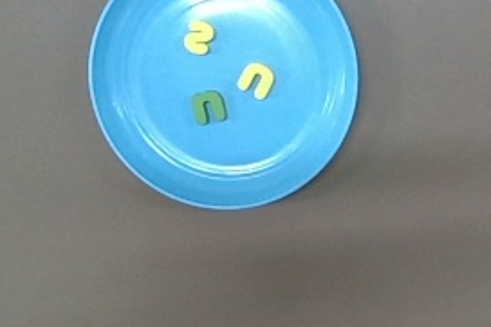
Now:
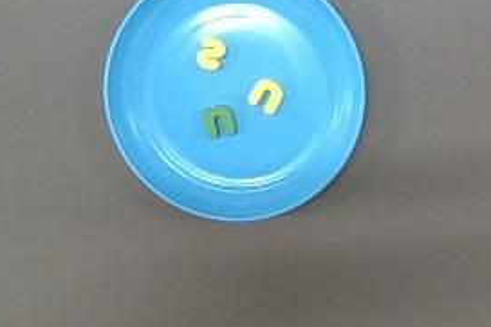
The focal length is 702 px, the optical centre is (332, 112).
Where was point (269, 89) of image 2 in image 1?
[260, 73]
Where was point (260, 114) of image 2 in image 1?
[251, 99]
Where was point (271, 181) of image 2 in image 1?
[262, 168]
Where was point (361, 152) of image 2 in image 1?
[355, 137]
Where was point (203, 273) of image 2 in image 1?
[194, 263]
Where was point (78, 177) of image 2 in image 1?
[65, 166]
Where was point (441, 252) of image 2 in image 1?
[439, 238]
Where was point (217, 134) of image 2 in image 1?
[206, 120]
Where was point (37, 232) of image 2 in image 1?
[23, 223]
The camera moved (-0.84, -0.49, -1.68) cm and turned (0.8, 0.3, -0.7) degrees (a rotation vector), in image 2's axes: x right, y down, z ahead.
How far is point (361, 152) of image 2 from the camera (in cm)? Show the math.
Match in image 1: (355, 137)
Lens distortion: small
Corrected for the turn = (355, 137) rotated by (-0.8, -0.3, 0.7) degrees = (351, 147)
Disparity in x = 351 - 361 = -10 px
Pixels from centre = 351 - 332 = 19 px
Depth = (focal length · move right - pixels from centre · move ahead) / disparity = (702 · (-0.84) - 19 · (-1.68)) / (-10) = (-589.68 - (-31.92)) / (-10) = -557.76 / (-10) = 55.8 cm
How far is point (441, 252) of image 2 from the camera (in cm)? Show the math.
Match in image 1: (439, 238)
Lens distortion: small
Corrected for the turn = (439, 238) rotated by (-0.8, -0.3, 0.7) degrees = (434, 249)
Disparity in x = 434 - 441 = -7 px, too small to triangulate
Depth ≈ 56.8 cm
